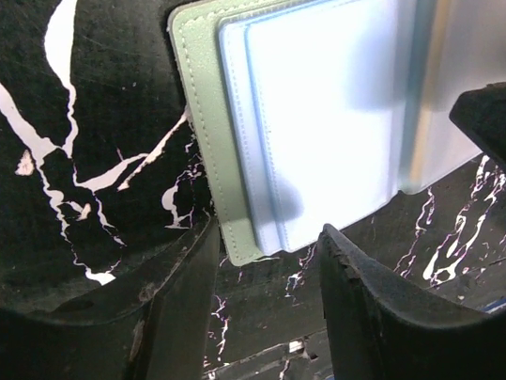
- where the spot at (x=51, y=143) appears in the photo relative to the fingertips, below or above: above
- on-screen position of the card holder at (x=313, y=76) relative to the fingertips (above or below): above
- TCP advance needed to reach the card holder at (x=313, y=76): 2.9 cm
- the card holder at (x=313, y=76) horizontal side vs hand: right
